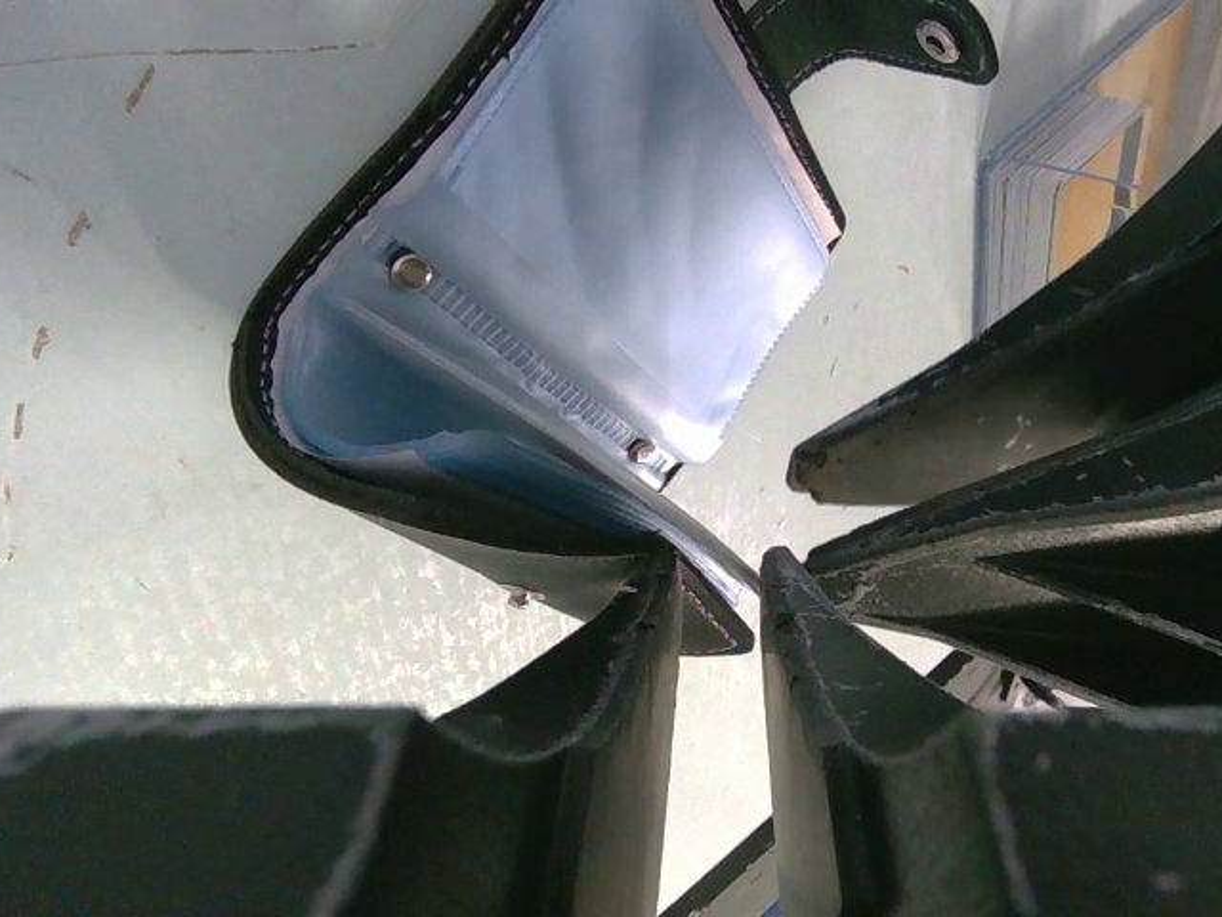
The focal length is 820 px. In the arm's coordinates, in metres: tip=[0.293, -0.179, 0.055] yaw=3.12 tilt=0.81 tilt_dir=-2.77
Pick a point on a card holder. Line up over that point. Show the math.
Card holder: pixel (518, 316)
Spot straight below the gripper: (715, 564)
Offset right in the image ≈ -0.009 m
Offset up in the image ≈ 0.038 m
Image right, in the arm's axes = (cos(yaw), sin(yaw)) = (cos(3.12), sin(3.12)) = (-1.000, 0.022)
Image up, in the arm's axes = (-sin(yaw), cos(yaw)) = (-0.022, -1.000)
Move = offset right * image right + offset up * image up = -0.009 * (-1.000, 0.022) + 0.038 * (-0.022, -1.000) = (0.008, -0.038) m
Target = tip + move = (0.293, -0.179) + (0.008, -0.038) = (0.301, -0.217) m
Length of the move = sqrt(0.008^2 + (-0.038)^2) = 0.039 m
Lined up already (within 0.02 m)? 0.039 >= 0.02, so no
